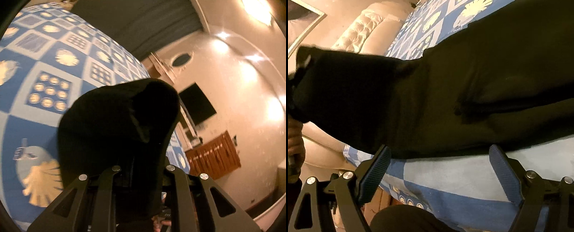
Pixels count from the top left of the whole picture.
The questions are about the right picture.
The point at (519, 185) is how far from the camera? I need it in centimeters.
6.1 centimeters
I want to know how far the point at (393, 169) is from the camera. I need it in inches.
10.1 inches
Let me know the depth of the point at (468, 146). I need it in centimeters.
13.2 centimeters
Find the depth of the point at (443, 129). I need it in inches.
6.2 inches
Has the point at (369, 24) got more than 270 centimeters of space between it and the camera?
No
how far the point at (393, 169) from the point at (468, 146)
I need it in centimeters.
18.1 centimeters
